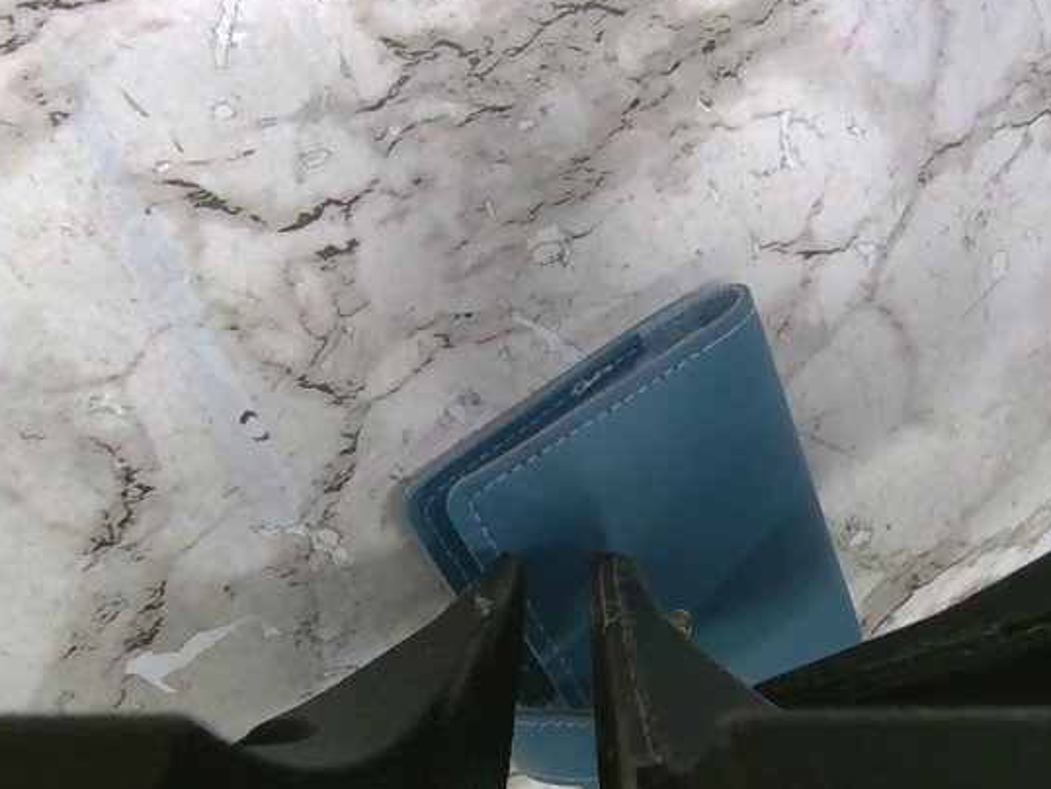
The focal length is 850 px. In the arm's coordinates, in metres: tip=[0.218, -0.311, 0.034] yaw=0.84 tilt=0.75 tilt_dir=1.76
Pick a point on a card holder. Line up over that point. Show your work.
Card holder: at (643, 465)
Spot straight below the gripper: (545, 562)
Error right in the picture: about 0.020 m
Error up in the picture: about 0.015 m
Picture right, in the arm's axes = (cos(yaw), sin(yaw)) = (cos(0.84), sin(0.84)) = (0.667, 0.745)
Picture up, in the arm's axes = (-sin(yaw), cos(yaw)) = (-0.745, 0.667)
Move = error right * picture right + error up * picture up = 0.020 * (0.667, 0.745) + 0.015 * (-0.745, 0.667) = (0.002, 0.025) m
Target = tip + move = (0.218, -0.311) + (0.002, 0.025) = (0.220, -0.286) m
Length of the move = sqrt(0.002^2 + 0.025^2) = 0.025 m
Lined up to begin with (within 0.02 m)? 0.025 >= 0.02, so no
